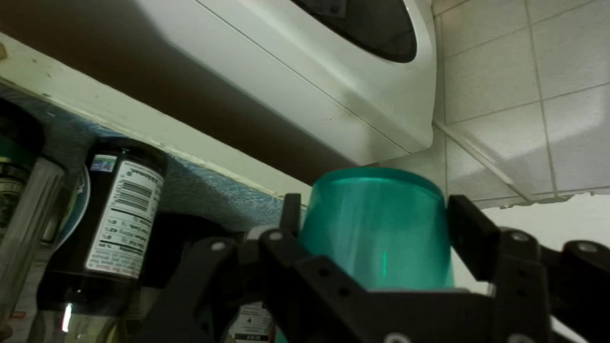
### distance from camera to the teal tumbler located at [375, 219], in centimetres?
about 14.8 cm

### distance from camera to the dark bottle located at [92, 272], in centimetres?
about 18.0 cm

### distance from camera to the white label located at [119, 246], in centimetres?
about 19.1 cm

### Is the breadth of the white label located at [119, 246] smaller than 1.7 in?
yep

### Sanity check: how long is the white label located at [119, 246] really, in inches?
about 2.4 in

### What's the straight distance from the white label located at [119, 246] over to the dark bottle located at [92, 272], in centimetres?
about 1.8 cm

